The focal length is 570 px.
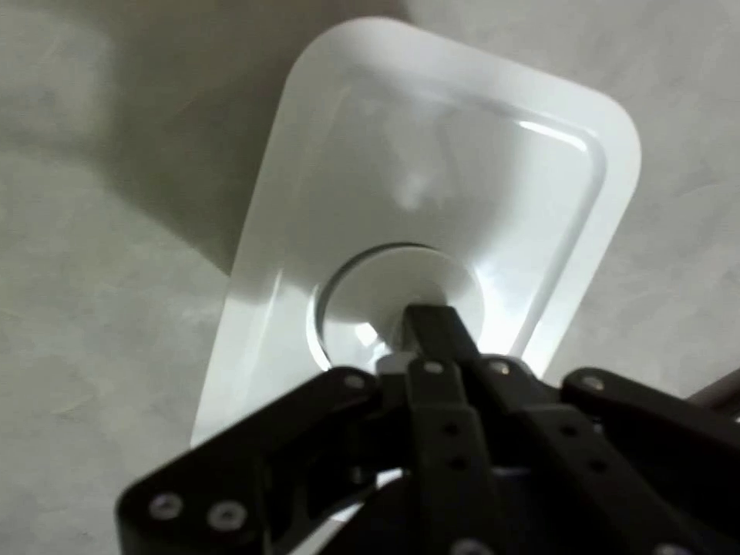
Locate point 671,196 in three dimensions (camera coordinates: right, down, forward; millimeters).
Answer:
(185, -50, 360)

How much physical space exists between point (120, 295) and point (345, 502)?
26.7cm

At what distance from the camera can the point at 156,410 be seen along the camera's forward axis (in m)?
0.371

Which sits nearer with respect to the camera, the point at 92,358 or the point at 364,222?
the point at 364,222

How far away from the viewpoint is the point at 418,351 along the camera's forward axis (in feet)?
0.470

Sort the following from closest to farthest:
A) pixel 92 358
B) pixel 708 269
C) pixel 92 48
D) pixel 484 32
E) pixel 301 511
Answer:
pixel 301 511 < pixel 92 48 < pixel 484 32 < pixel 92 358 < pixel 708 269

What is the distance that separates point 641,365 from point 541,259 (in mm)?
263

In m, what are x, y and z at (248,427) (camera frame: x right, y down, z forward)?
(-0.022, 0.028, 0.103)

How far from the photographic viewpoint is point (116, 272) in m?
0.331

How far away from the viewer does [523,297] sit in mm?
196

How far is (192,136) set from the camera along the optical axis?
1.007 ft

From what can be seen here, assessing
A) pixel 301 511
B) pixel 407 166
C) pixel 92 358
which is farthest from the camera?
pixel 92 358

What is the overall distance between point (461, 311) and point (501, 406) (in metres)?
0.066

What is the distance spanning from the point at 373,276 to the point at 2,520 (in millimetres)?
380

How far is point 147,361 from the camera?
1.170 ft

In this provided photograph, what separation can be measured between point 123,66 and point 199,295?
5.33 inches

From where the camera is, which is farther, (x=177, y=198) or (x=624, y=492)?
(x=177, y=198)

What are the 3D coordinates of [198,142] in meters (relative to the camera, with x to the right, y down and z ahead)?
(-0.095, -0.075, 0.309)

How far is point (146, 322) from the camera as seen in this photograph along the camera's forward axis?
0.346 m

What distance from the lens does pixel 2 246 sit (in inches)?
12.40

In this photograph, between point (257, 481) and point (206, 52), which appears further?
point (206, 52)

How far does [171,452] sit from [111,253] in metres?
0.150

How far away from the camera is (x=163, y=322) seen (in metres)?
0.348
